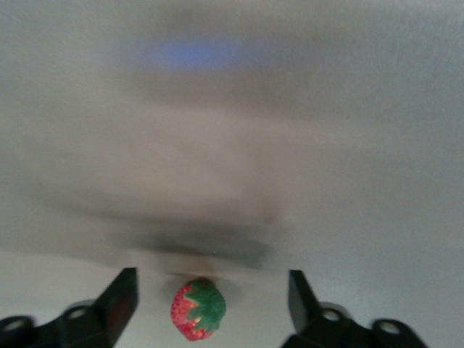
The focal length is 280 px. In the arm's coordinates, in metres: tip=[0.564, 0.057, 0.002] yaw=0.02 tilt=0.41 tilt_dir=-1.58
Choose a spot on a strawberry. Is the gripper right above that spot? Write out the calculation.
Strawberry: at (199, 304)
Going straight down, the gripper lands at: (215, 270)
Gap right in the image ≈ -0.009 m
Gap up in the image ≈ -0.011 m
Image right, in the arm's axes = (cos(yaw), sin(yaw)) = (cos(0.02), sin(0.02)) = (1.000, 0.020)
Image up, in the arm's axes = (-sin(yaw), cos(yaw)) = (-0.020, 1.000)
Move = gap right × image right + gap up × image up = -0.009 × (1.000, 0.020) + (-0.011) × (-0.020, 1.000) = (-0.009, -0.011) m
New position = tip + move = (0.564, 0.057) + (-0.009, -0.011) = (0.555, 0.046) m
Distance to move = √((-0.009)² + (-0.011)²) = 0.014 m
Lined up (within 0.02 m)? 0.014 < 0.02, so yes
